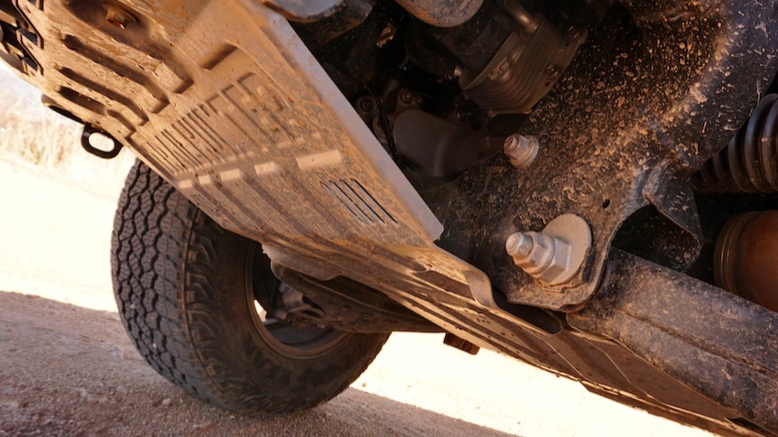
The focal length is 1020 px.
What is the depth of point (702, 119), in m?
1.435
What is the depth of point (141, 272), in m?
2.257
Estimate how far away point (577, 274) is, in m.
1.453
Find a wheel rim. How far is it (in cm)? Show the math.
Pixel: (279, 327)
Edges: (246, 257), (315, 357)
Size in the image = √((315 - 246)² + (357 - 257)²) = 121 px
Actual size ≈ 29.7 cm
Distance = focal length × actual size / size in the image = 1020 × 29.7 / 121 = 250.4 cm
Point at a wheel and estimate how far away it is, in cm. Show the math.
Pixel: (217, 310)
Edges: (116, 218), (325, 400)
Size in the image = √((325 - 116)² + (400 - 218)²) = 277 px
Actual size ≈ 62.3 cm
Distance = focal length × actual size / size in the image = 1020 × 62.3 / 277 = 229.4 cm
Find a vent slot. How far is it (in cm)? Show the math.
Pixel: (358, 202)
Edges: (327, 181), (396, 223)
Size in the image = √((396 - 327)² + (223 - 181)²) = 81 px
Actual size ≈ 11.5 cm
Distance = focal length × actual size / size in the image = 1020 × 11.5 / 81 = 144.8 cm
